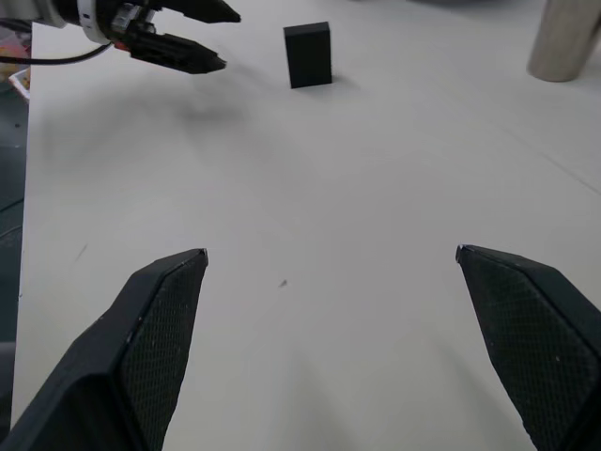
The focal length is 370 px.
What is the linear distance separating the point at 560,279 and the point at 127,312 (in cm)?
8.4

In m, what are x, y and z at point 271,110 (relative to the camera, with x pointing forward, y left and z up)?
(0.367, 0.023, 0.114)

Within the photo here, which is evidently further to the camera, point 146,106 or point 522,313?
point 146,106

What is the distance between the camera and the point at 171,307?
0.076 metres

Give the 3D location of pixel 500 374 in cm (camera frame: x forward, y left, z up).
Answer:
(8.3, -4.6, -3.4)

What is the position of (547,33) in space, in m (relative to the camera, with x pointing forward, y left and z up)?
(0.352, -0.243, 0.185)

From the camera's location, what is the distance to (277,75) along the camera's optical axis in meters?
0.406

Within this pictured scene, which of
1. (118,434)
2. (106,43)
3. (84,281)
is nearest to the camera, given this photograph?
(118,434)

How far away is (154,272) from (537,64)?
42.7 centimetres

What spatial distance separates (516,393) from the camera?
7.6cm

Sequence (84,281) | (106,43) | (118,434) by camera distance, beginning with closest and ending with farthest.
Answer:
(118,434) → (84,281) → (106,43)

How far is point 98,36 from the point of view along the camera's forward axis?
1.047 feet

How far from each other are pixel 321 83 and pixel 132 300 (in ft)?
1.190

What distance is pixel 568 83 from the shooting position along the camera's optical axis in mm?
358

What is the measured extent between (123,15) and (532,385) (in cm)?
37.0

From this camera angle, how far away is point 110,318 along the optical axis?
0.216ft

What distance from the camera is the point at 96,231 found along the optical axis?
285mm

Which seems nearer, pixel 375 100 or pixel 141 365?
pixel 141 365

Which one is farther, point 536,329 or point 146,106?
point 146,106

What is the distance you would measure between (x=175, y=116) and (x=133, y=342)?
1.150 ft

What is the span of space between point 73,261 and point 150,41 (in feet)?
0.641

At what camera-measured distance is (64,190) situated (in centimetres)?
32.0

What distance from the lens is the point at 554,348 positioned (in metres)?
0.065
